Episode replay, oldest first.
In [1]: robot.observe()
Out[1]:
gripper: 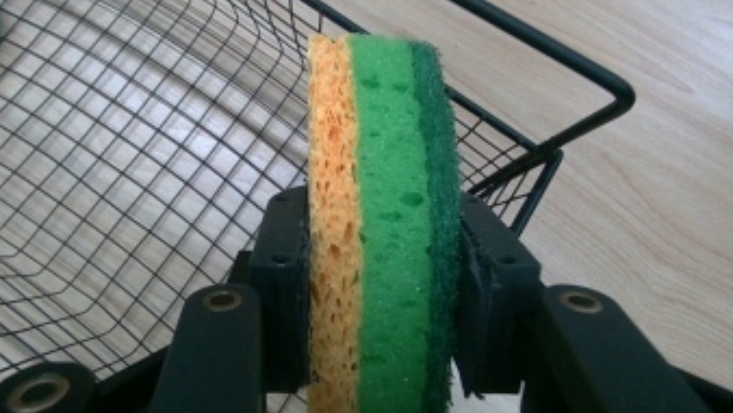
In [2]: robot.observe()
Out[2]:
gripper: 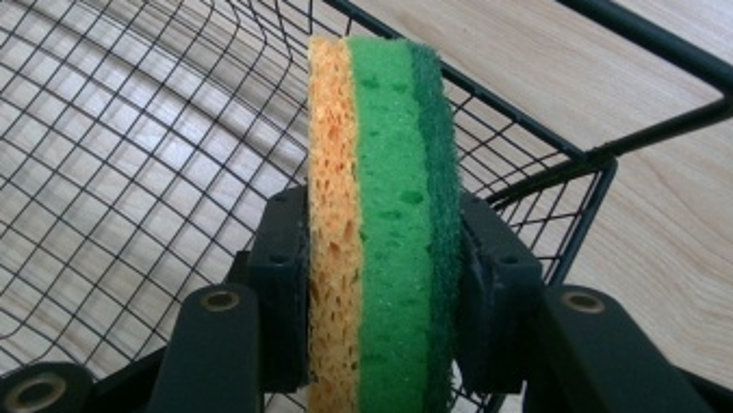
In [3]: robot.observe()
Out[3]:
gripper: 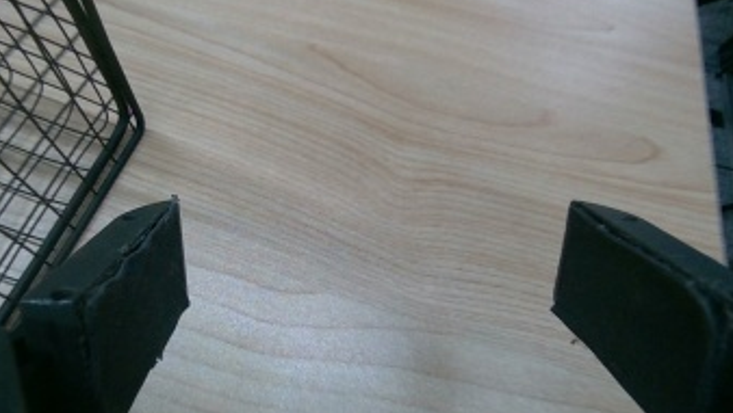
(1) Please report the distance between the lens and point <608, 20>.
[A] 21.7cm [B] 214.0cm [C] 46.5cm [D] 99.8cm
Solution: [A]
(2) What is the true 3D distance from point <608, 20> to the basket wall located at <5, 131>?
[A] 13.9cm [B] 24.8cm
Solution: [B]
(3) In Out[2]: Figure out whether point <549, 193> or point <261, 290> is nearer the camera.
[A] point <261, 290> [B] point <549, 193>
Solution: [A]
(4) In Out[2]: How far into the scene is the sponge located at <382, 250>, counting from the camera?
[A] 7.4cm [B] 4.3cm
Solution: [A]
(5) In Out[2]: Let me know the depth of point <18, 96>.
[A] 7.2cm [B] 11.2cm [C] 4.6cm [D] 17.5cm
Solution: [D]
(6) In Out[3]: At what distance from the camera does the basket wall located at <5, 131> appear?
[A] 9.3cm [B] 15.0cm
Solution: [B]
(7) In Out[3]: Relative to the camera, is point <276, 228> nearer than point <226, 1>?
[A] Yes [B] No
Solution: [A]
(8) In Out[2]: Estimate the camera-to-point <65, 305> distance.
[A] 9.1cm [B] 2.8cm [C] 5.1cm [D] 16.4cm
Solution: [D]
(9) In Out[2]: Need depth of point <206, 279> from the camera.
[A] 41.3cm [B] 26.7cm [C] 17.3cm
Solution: [C]
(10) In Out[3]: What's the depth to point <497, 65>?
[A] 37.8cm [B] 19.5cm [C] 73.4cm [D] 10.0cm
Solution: [B]
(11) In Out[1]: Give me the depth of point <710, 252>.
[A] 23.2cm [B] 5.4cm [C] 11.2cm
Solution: [A]
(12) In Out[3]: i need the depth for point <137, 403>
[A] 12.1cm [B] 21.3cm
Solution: [A]
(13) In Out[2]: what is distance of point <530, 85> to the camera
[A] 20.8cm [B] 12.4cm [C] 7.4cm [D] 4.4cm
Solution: [A]
